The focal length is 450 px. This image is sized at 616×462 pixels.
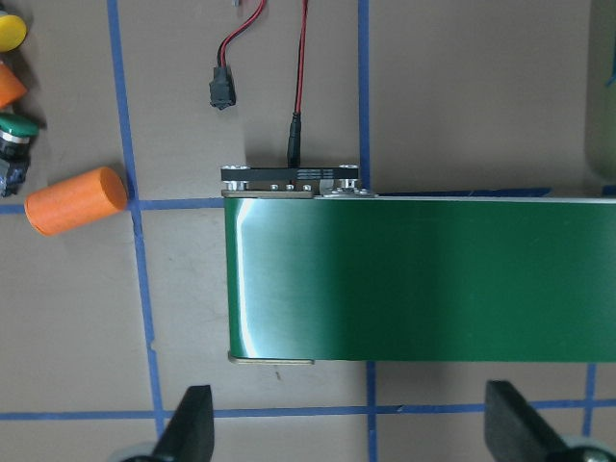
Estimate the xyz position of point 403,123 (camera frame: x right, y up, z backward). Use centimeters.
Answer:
(9.2, 10.8, -44.1)

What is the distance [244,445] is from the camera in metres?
0.51

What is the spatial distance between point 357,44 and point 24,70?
0.33 m

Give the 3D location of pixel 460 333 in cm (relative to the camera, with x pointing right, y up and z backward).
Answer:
(13.4, -9.0, -39.9)

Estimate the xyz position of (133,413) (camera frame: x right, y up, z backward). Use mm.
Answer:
(-202, -206, -508)

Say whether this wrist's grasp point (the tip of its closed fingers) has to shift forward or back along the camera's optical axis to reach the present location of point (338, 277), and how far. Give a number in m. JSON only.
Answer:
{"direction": "forward", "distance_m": 0.235}

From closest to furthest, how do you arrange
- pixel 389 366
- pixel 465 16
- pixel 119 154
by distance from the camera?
pixel 465 16 < pixel 119 154 < pixel 389 366

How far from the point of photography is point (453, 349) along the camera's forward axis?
0.40 metres

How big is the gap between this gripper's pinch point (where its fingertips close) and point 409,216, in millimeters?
247

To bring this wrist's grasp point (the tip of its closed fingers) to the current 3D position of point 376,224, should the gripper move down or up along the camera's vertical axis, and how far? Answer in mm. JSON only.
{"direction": "up", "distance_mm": 64}

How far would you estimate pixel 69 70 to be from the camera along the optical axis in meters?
0.44

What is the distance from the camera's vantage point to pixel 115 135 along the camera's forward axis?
0.45 meters

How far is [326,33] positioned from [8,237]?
39.4 centimetres

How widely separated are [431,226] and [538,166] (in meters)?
0.15

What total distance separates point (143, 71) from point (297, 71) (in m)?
0.15

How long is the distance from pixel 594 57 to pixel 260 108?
325mm

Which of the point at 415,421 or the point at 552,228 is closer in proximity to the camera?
the point at 552,228

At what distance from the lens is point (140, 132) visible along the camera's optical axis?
0.45m

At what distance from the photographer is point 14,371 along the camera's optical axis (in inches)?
19.75

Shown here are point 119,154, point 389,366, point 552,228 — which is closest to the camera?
point 552,228

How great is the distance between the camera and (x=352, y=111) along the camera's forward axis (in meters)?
0.44

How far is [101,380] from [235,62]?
37.6cm

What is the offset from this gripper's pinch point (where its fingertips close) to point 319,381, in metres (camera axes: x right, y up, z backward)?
(-0.003, -0.108, -0.335)

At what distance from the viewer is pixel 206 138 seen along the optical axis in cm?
44.8

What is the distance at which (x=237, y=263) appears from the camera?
0.40m

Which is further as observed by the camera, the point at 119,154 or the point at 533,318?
the point at 119,154

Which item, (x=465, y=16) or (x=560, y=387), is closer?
(x=465, y=16)
